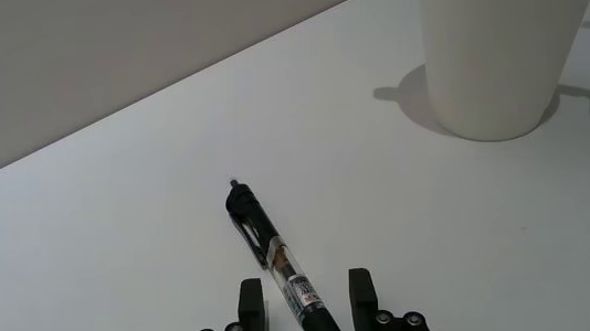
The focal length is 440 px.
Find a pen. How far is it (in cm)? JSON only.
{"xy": [246, 212], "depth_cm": 22.4}
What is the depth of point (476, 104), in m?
0.236
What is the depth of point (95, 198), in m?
0.260
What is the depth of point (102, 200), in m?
0.257
